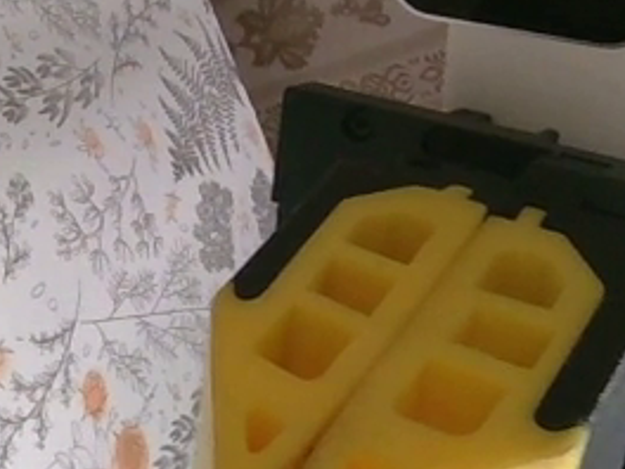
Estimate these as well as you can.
The range from the camera to the spot at (484,181) is 14.5 centimetres.
Of the spot at (353,3) and the spot at (166,297), the one with the larger depth is the spot at (353,3).
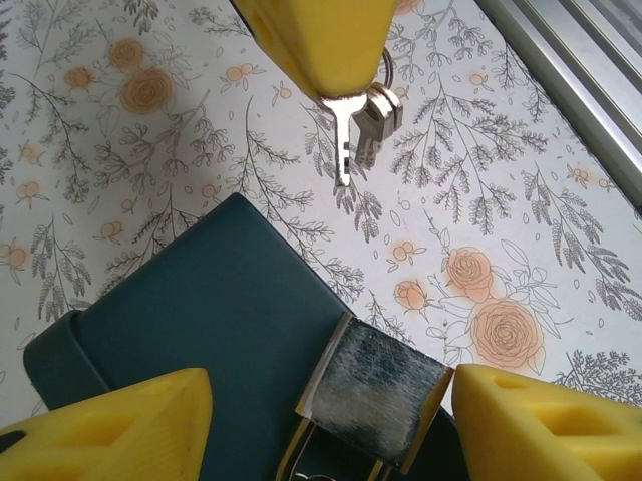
The range from the camera to the teal box near (211,330) is 10.7 centimetres.
Of the spot at (507,233) and the padlock near (379,392), the one with the larger depth is the spot at (507,233).
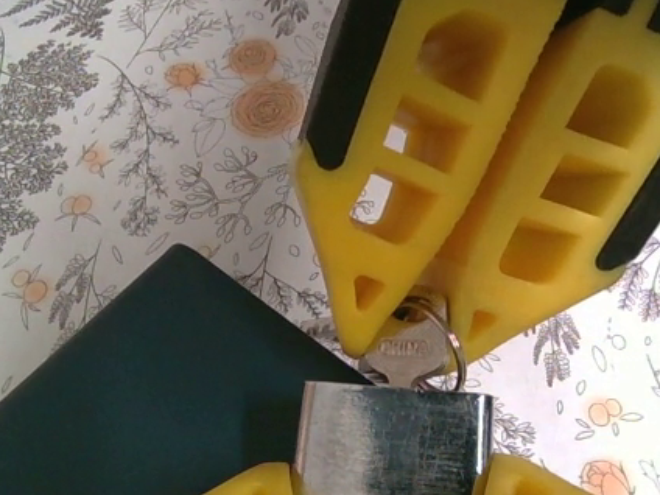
The range from the camera to the dark box near (108,399) is 11.3 centimetres.
Of the spot at (61,214) and the spot at (603,164), the one with the larger depth is the spot at (61,214).
